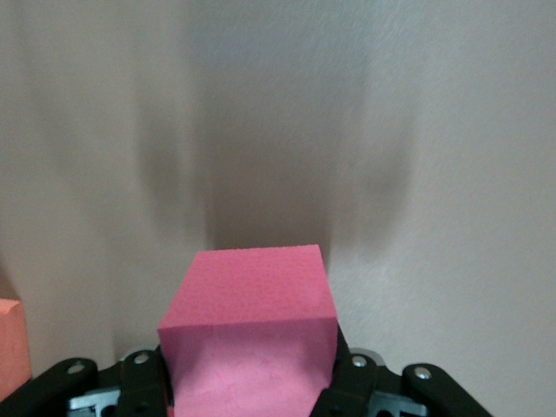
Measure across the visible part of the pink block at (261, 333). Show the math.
Actual size ≈ 5.9 cm
Endpoints: (160, 339), (336, 329)
Apparent size = √((336 - 160)² + (339 - 329)²) = 176 px
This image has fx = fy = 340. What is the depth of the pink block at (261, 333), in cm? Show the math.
Distance = focal length · actual size / apparent size = 340 · 5.9 / 176 = 11.4 cm
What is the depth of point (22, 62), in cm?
18.8
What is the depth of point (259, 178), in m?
0.18
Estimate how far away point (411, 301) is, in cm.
18.5
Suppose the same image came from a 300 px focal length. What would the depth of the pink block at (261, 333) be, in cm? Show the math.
Distance = focal length · actual size / apparent size = 300 · 5.9 / 176 = 10.1 cm
